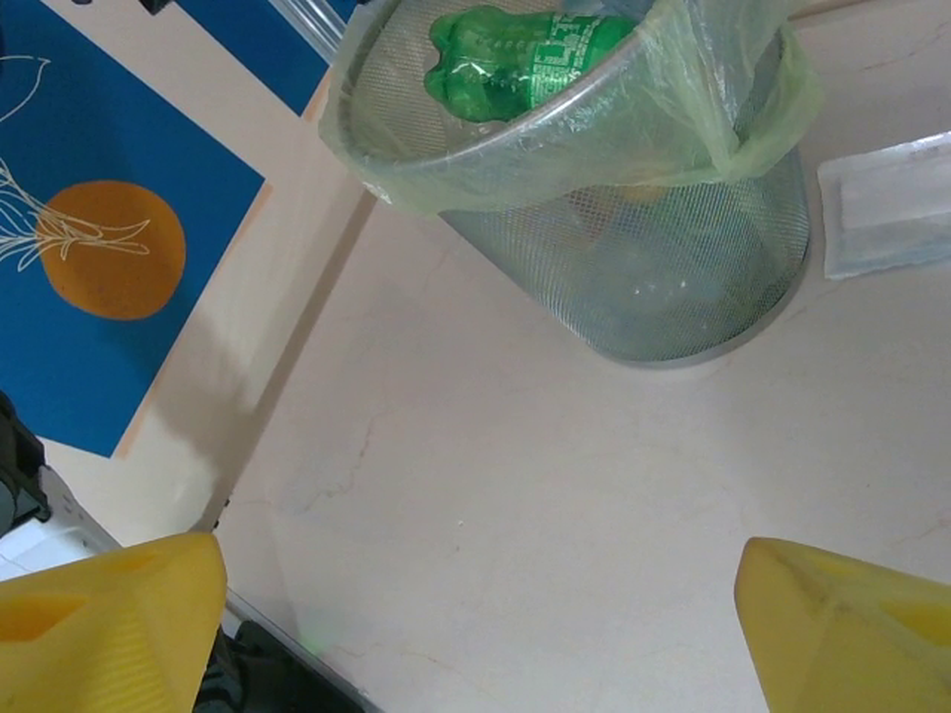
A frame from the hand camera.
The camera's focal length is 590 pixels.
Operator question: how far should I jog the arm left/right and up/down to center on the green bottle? 1.2 cm right; 7.3 cm up
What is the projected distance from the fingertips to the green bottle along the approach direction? 27.7 cm
